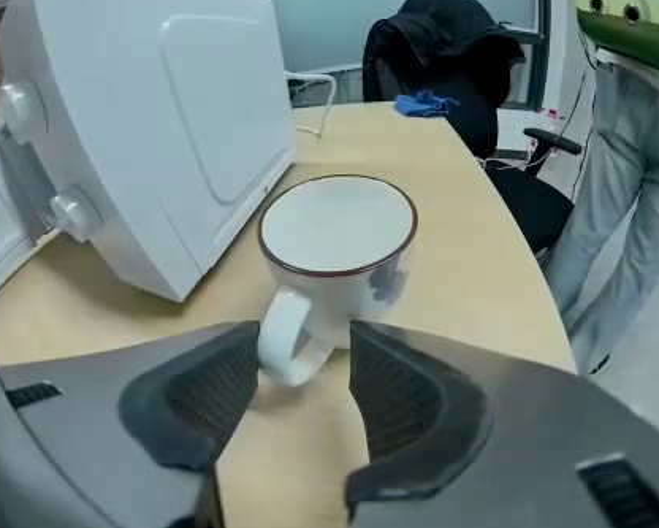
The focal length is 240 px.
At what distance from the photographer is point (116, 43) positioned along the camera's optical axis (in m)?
0.071

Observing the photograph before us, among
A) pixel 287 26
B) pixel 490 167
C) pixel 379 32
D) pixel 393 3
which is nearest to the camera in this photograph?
pixel 379 32

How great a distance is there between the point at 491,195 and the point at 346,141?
0.958 feet

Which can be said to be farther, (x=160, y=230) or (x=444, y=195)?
(x=444, y=195)

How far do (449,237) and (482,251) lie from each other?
0.035m

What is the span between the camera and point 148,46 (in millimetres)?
92

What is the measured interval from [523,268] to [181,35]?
1.161ft

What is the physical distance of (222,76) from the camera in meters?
0.167

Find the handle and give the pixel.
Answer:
(282, 343)

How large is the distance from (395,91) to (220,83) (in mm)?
757

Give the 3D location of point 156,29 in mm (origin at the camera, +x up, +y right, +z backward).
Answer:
(161, -123, -90)

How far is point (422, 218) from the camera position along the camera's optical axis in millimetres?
255

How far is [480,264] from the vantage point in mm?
204

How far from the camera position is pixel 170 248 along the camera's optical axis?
0.544ft

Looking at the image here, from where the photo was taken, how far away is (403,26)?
0.509m

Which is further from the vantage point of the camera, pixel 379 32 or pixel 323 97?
pixel 323 97

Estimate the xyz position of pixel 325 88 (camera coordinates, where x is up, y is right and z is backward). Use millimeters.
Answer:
(1830, -5, -2069)

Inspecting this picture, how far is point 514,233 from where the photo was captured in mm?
219
